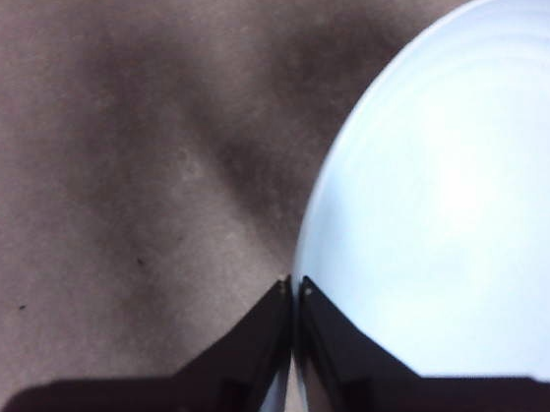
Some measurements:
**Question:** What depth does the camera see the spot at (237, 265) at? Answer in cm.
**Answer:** Approx. 29.7cm.

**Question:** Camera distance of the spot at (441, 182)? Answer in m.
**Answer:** Approx. 0.169m.

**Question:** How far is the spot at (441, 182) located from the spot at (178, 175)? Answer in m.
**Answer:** Approx. 0.183m.

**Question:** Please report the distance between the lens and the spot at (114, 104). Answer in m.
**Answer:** Approx. 0.302m.

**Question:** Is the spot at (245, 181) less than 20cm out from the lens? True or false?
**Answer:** False.

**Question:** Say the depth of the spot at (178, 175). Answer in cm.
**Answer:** Approx. 30.0cm.

